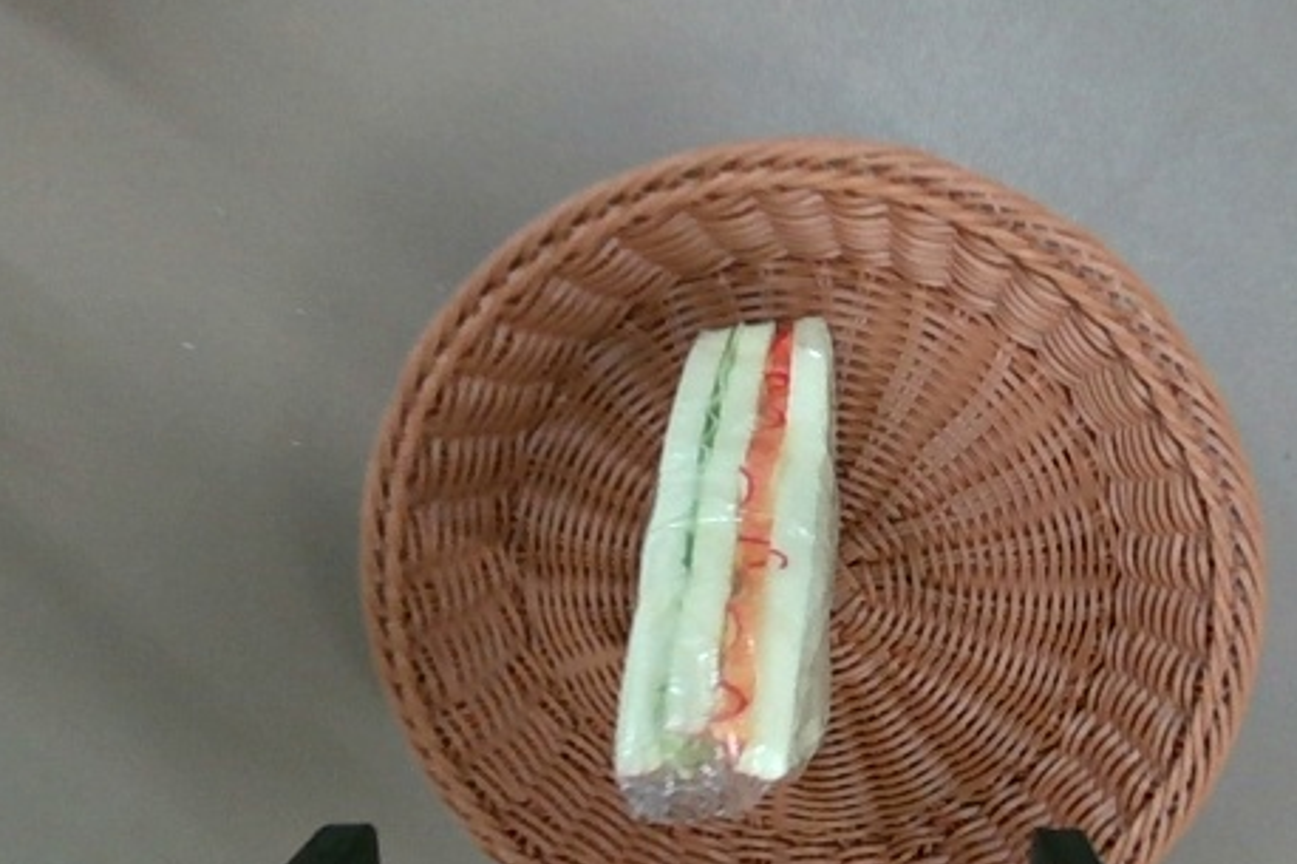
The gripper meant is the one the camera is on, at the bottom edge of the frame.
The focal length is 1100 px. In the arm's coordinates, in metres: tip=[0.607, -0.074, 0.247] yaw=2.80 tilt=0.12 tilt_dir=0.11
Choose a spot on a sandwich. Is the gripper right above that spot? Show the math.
Sandwich: pixel (732, 565)
Where the gripper would land: (805, 559)
Error right in the picture: about -0.021 m
Error up in the picture: about -0.001 m
Picture right, in the arm's axes = (cos(yaw), sin(yaw)) = (cos(2.80), sin(2.80)) = (-0.942, 0.335)
Picture up, in the arm's axes = (-sin(yaw), cos(yaw)) = (-0.335, -0.942)
Move = error right * picture right + error up * picture up = -0.021 * (-0.942, 0.335) + (-0.001) * (-0.335, -0.942) = (0.020, -0.006) m
New position = tip + move = (0.607, -0.074) + (0.020, -0.006) = (0.627, -0.080) m
Distance to move = sqrt(0.020^2 + (-0.006)^2) = 0.021 m
Lined up (within 0.02 m)? 0.021 >= 0.02, so no
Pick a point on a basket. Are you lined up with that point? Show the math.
Basket: pixel (1069, 647)
Where the gripper would land: (805, 559)
Error right in the picture: about 0.087 m
Error up in the picture: about -0.053 m
Picture right, in the arm's axes = (cos(yaw), sin(yaw)) = (cos(2.80), sin(2.80)) = (-0.942, 0.335)
Picture up, in the arm's axes = (-sin(yaw), cos(yaw)) = (-0.335, -0.942)
Move = error right * picture right + error up * picture up = 0.087 * (-0.942, 0.335) + (-0.053) * (-0.335, -0.942) = (-0.064, 0.079) m
New position = tip + move = (0.607, -0.074) + (-0.064, 0.079) = (0.543, 0.005) m
Distance to move = sqrt((-0.064)^2 + 0.079^2) = 0.102 m
Lined up (within 0.02 m)? 0.102 >= 0.02, so no
